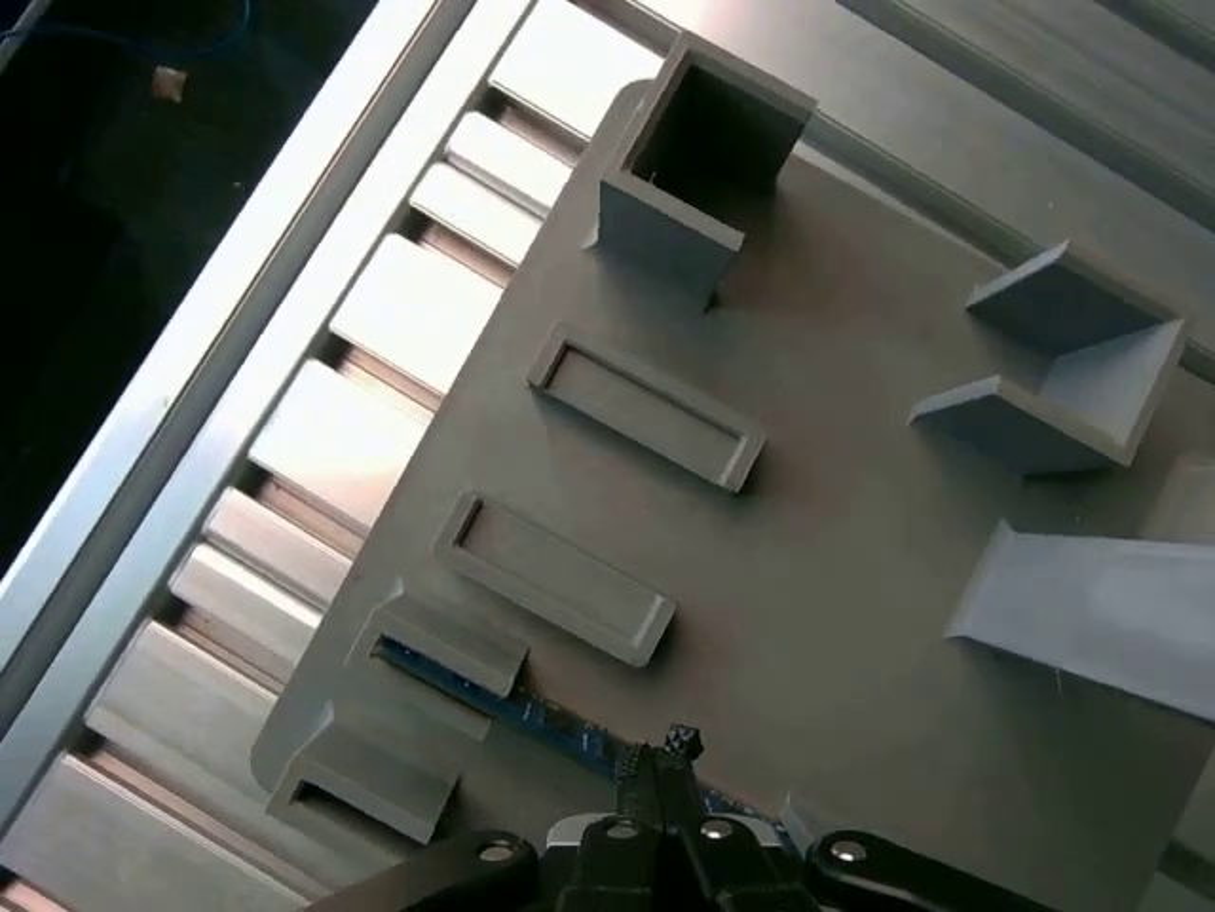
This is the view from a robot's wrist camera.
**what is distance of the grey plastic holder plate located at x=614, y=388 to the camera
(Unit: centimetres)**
about 18.3 centimetres

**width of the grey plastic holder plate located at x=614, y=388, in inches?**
about 0.7 inches

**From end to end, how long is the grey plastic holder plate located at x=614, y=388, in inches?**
about 2.3 inches

